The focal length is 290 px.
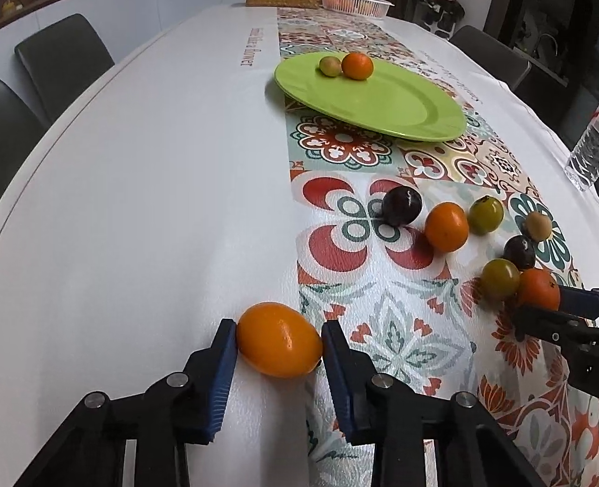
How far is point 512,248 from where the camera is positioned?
16.4 centimetres

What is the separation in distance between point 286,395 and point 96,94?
434 millimetres

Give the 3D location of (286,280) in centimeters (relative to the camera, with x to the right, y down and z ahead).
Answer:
(-0.7, 2.0, 15.2)

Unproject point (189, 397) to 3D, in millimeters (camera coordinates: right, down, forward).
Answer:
(-32, 45, 70)

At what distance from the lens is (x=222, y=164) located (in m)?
0.201

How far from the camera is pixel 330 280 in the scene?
15.5 cm

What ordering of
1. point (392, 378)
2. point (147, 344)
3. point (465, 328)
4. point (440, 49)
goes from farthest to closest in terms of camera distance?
point (440, 49) → point (465, 328) → point (147, 344) → point (392, 378)

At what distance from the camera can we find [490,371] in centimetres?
12.8

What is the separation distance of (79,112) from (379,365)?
0.417 metres

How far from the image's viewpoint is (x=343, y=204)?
187mm

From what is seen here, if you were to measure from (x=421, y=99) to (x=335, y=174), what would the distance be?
0.203 meters

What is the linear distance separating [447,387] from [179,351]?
14.1cm

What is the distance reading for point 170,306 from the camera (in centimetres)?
13.6

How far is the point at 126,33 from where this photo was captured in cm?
93.8

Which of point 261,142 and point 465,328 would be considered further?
point 261,142

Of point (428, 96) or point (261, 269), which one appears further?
point (428, 96)

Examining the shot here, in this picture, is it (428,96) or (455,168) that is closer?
(455,168)

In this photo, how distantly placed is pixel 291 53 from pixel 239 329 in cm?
42.0

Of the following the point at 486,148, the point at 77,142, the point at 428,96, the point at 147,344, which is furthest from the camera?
the point at 428,96

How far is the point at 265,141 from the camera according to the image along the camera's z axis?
0.222 meters

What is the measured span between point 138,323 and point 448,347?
0.170 meters

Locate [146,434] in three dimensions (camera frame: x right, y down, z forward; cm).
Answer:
(-3.7, 4.7, 5.0)

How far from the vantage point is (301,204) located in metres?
0.184
